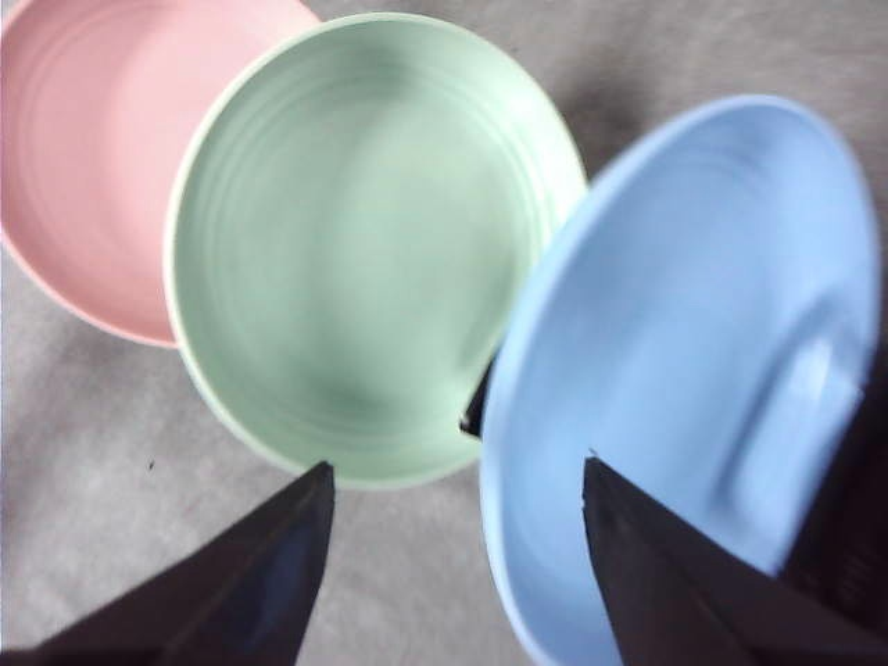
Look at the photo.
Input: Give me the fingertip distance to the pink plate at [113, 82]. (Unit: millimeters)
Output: approximately 315 millimeters
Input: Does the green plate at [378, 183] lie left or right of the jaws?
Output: left
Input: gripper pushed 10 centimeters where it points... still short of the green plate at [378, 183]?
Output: yes
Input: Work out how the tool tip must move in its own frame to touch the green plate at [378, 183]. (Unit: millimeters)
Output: left: 35 millimeters, up: 33 millimeters, forward: 179 millimeters
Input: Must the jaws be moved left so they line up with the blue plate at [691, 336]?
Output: no
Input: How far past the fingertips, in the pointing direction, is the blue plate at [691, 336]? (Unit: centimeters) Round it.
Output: approximately 11 centimeters
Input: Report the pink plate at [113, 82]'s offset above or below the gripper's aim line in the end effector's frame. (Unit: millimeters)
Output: up: 75 millimeters
